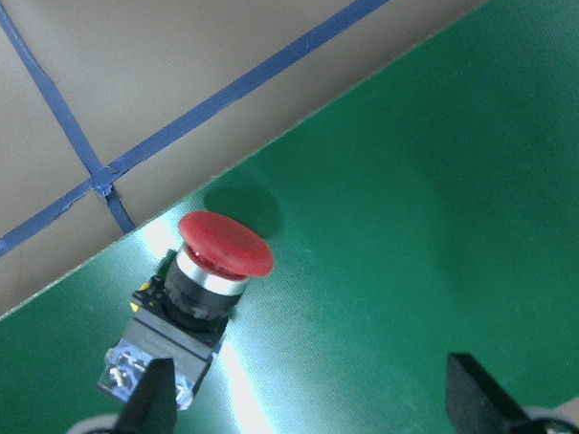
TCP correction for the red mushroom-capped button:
0.033 m to the left, then 0.044 m up.
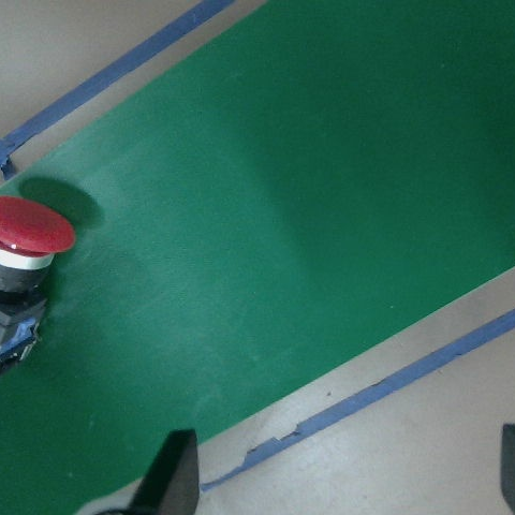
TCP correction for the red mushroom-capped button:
0.137 m to the left, then 0.067 m up.
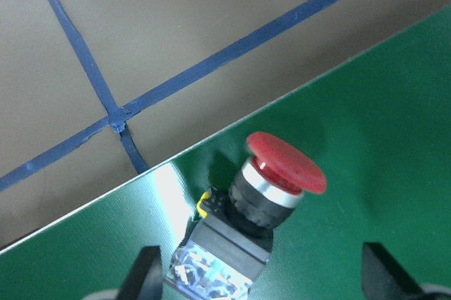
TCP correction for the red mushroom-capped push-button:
0.011 m to the right, then 0.041 m up.
